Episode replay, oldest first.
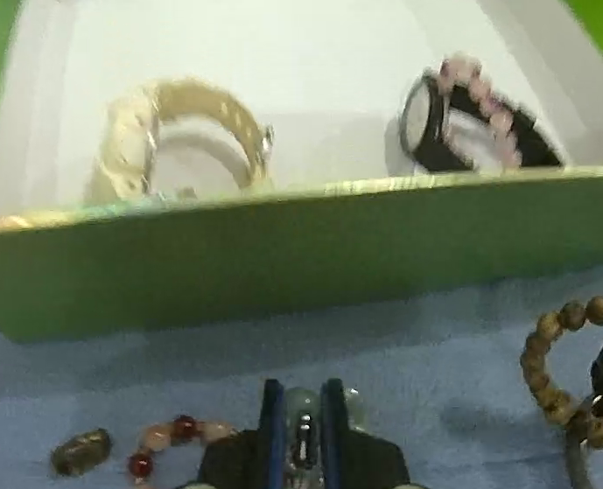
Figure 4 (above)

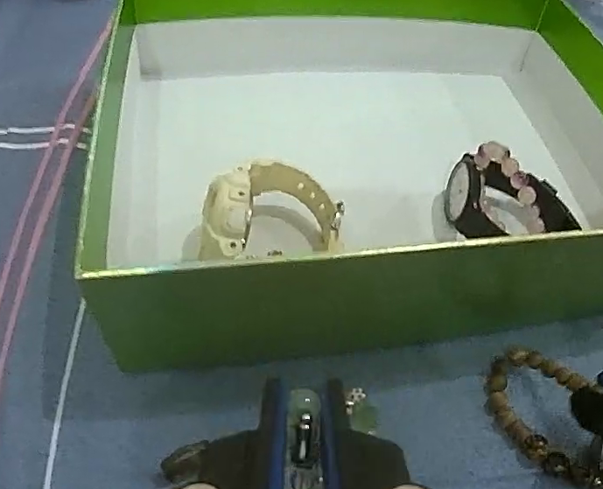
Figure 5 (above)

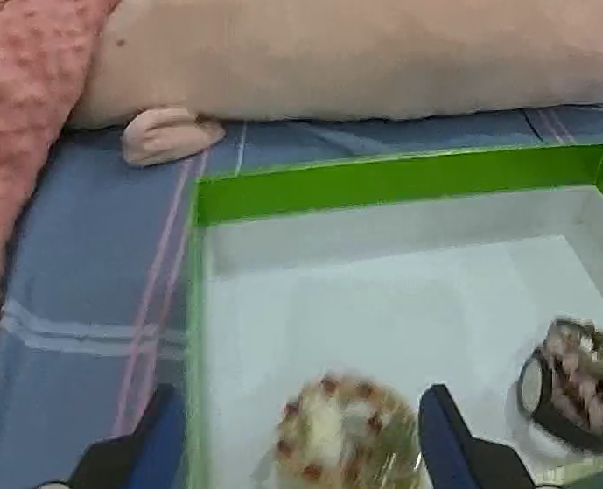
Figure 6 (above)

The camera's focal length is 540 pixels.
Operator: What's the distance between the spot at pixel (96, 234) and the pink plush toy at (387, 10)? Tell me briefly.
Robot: approx 0.287 meters
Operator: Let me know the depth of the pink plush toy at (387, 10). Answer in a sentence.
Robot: It's 0.402 meters away.
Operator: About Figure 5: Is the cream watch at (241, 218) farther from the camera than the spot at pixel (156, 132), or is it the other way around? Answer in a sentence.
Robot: I'd go with the spot at pixel (156, 132).
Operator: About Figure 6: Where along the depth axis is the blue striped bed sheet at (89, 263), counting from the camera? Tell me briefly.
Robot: Around 0.357 meters.
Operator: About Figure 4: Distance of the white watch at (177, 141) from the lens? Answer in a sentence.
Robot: It's about 0.211 meters away.
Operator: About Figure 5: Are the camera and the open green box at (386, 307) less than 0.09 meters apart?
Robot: No.
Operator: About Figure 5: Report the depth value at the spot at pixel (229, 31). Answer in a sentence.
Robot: Its depth is about 0.302 meters.
